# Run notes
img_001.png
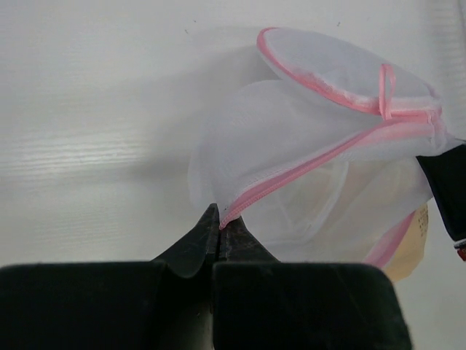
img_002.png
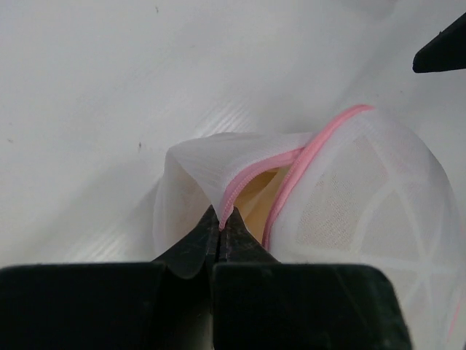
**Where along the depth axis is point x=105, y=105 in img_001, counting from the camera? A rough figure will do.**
Roughly 27 cm from the viewpoint.

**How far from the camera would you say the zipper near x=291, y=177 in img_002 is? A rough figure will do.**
Approximately 12 cm.

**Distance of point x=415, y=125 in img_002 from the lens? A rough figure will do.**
Looks like 36 cm.

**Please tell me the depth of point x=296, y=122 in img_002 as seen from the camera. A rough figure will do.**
Around 31 cm.

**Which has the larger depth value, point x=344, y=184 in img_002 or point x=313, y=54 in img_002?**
It would be point x=313, y=54 in img_002.

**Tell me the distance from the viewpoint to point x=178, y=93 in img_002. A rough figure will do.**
Somewhere near 28 cm.

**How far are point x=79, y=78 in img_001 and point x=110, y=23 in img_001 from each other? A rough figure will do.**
6 cm or so.

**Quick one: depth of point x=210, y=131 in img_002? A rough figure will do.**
Close to 28 cm.

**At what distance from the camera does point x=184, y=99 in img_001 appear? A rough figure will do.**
Close to 29 cm.

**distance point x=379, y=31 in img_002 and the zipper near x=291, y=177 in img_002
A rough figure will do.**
Close to 36 cm.

